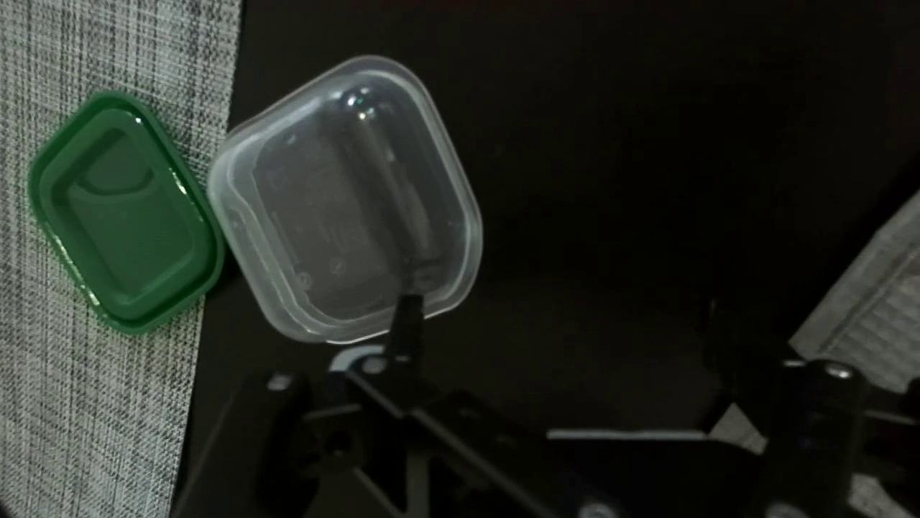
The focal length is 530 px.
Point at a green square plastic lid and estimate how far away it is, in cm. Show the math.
Location: (119, 206)
Opposite edges: (66, 123), (185, 307)
Size in pixels = sqrt((185 - 66)^2 + (307 - 123)^2) = 219 px
Actual size ≈ 9.2 cm
Depth = focal length * actual size / size in pixels = 530 * 9.2 / 219 = 22.3 cm
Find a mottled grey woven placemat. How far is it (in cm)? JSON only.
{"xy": [94, 382], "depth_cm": 27.1}
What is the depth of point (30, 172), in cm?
23.7
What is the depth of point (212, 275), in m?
0.221
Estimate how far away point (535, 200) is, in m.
0.175
